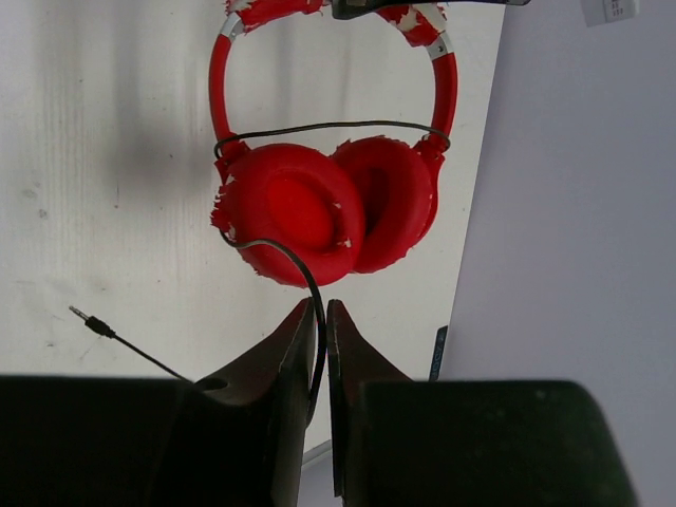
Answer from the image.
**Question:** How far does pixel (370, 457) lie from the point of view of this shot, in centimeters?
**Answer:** ~3 centimeters

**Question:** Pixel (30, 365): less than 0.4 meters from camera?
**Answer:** yes

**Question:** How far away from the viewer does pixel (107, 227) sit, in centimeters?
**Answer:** ~32 centimeters

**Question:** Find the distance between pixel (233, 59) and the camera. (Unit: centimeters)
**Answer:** ~35 centimeters

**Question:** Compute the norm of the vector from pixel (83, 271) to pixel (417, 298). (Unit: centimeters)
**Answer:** ~46 centimeters

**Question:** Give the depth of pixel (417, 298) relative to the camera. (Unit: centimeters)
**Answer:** ~64 centimeters

